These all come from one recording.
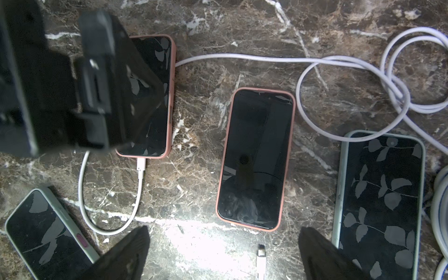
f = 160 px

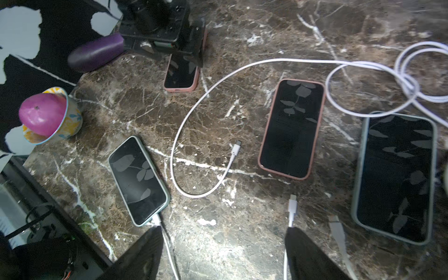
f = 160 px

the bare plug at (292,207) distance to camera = 220 millimeters.
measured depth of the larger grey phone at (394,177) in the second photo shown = 201 millimeters.
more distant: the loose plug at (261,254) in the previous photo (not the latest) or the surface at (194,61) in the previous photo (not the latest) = The surface at (194,61) in the previous photo (not the latest).
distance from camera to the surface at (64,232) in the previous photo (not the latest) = 203 millimeters.
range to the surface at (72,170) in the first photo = 222 millimeters.
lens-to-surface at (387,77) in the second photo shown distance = 240 millimeters.
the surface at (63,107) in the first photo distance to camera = 69 millimeters.
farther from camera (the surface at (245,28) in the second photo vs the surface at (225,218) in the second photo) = The surface at (245,28) in the second photo.
